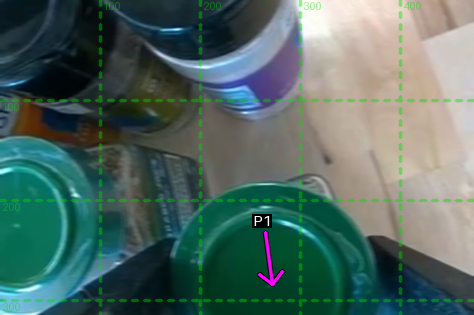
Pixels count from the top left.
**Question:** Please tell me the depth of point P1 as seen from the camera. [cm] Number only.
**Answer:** 8.6

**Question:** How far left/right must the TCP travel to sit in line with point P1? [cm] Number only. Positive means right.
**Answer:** -0.3

